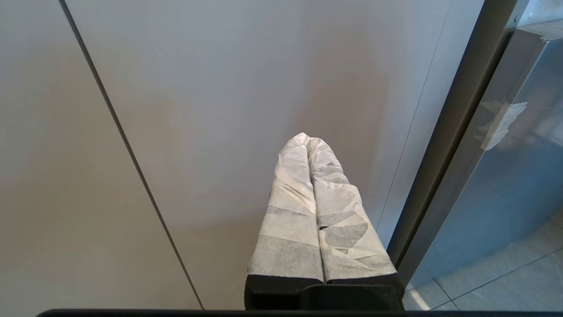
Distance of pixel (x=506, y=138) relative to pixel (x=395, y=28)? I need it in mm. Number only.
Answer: 306
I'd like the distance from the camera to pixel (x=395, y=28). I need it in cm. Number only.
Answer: 37.4
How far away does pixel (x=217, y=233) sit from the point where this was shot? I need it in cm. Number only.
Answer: 52.4
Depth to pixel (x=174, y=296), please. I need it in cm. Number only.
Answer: 61.0
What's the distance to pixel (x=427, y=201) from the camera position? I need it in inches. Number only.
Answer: 27.4
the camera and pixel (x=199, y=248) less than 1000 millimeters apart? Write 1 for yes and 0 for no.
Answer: 1
